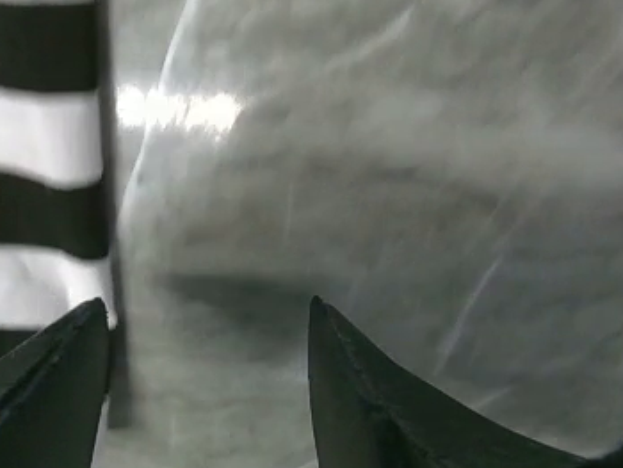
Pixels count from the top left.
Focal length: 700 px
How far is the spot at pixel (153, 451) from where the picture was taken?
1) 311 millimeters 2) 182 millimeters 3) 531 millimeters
2

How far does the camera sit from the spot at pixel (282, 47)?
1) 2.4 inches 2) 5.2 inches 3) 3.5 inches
2

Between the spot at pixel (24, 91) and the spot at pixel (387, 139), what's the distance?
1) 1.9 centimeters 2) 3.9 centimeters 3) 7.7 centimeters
3

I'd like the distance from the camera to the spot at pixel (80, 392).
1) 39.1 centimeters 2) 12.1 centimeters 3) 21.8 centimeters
2

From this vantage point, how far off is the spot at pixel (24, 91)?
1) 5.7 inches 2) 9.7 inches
1

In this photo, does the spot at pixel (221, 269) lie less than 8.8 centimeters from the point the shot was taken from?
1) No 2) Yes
1

